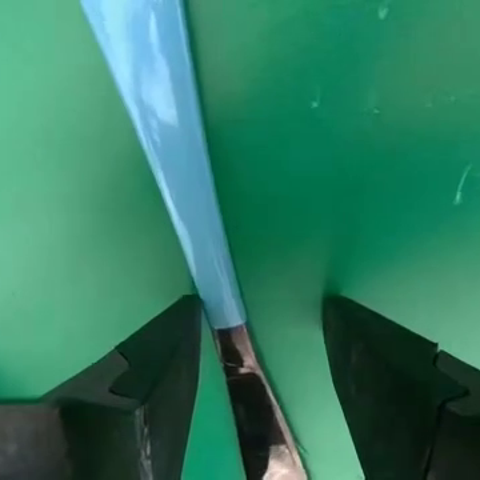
how far left right up down to get on the blue-handled utensil at <179, 160>
In millimeters, please. A rough figure will do.
Left: 21 mm, then up: 40 mm.
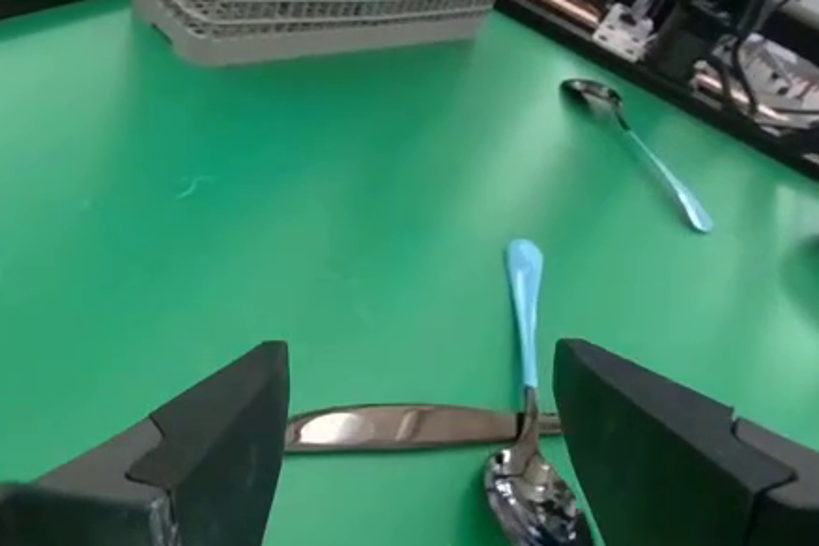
how far left right up down to get on the spoon at <535, 468>
In millimeters, please. A rough figure will do.
Right: 50 mm, then down: 91 mm.
